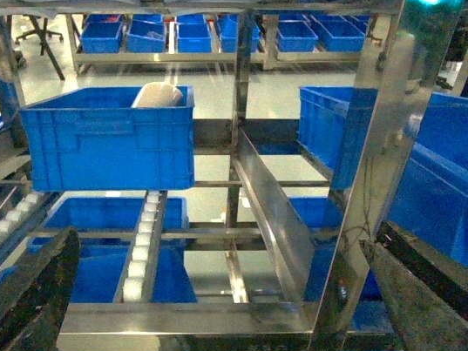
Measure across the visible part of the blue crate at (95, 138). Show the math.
Real size ≈ 29.9 cm
Opposite edges: (29, 140), (192, 137)
Apparent size = √((192 - 29)² + (140 - 137)²) = 163 px
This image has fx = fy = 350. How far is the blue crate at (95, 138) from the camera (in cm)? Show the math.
Distance = focal length × real size / apparent size = 350 × 29.9 / 163 = 64.2 cm
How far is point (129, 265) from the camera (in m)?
0.472
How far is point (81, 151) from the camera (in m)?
0.647
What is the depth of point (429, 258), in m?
0.080
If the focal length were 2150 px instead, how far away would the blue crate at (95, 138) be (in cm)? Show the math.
Distance = focal length × real size / apparent size = 2150 × 29.9 / 163 = 394.4 cm
